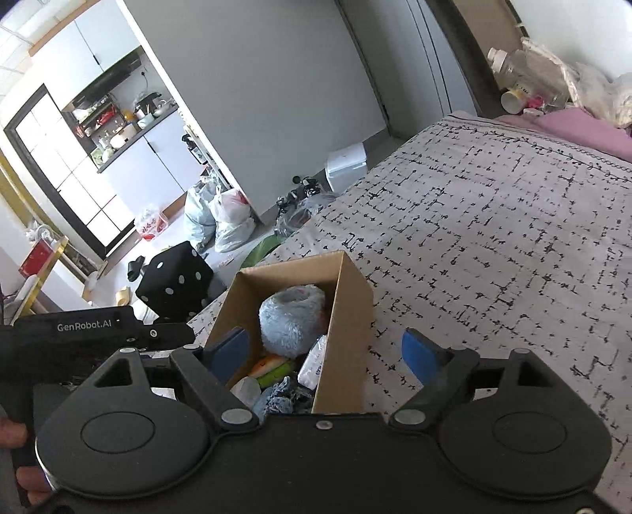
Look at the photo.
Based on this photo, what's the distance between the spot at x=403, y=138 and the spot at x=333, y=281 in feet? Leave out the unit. 4.8
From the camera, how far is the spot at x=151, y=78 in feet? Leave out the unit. 6.4
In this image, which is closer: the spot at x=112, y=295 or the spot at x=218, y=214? spot at x=218, y=214
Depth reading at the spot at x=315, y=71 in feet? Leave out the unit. 4.0
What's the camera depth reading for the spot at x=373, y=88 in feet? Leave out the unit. 4.6
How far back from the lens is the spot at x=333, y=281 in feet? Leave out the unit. 1.1
